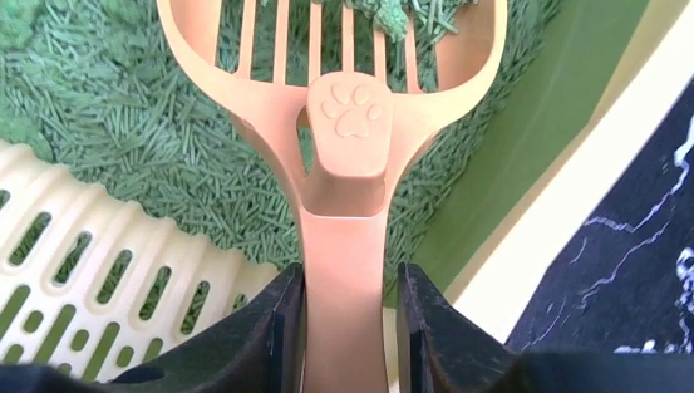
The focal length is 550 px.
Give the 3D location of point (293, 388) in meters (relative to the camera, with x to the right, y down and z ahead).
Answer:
(-0.012, 0.043, 0.120)

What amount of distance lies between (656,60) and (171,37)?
123 millimetres

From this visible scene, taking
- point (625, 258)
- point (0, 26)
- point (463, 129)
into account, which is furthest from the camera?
point (625, 258)

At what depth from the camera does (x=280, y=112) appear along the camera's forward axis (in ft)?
0.450

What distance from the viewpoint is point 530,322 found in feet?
0.919

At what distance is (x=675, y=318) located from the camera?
0.983 ft

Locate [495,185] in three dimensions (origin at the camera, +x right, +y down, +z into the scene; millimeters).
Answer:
(63, -5, 228)

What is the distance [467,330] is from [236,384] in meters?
0.041

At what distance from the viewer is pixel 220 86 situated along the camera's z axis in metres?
0.139

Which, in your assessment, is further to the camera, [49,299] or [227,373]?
[49,299]

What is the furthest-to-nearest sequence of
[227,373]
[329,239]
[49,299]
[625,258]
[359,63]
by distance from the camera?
1. [625,258]
2. [359,63]
3. [49,299]
4. [329,239]
5. [227,373]

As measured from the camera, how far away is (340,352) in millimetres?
120

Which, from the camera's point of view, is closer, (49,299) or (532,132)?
(49,299)

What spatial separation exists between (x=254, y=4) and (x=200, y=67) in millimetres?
36

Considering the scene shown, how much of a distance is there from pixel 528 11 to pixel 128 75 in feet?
0.580

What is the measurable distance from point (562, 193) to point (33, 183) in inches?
5.84

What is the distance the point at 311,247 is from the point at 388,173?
27mm

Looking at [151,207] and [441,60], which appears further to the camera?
[151,207]

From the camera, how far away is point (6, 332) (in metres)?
0.148

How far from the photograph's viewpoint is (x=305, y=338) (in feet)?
0.413

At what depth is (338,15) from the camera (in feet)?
0.585

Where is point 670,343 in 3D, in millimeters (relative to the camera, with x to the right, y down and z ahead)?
(188, 85, 300)

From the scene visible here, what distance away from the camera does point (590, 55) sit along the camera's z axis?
0.711 feet
